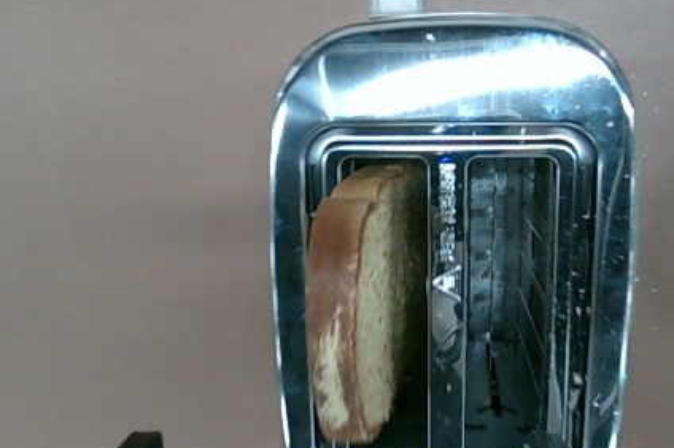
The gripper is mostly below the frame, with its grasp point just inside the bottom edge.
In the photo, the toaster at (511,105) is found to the right of the gripper.
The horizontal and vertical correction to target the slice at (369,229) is 0 centimetres right and 5 centimetres up.
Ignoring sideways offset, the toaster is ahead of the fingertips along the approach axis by 8 centimetres.
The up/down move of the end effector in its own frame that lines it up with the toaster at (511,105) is 10 centimetres up.
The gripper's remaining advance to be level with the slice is 7 centimetres.
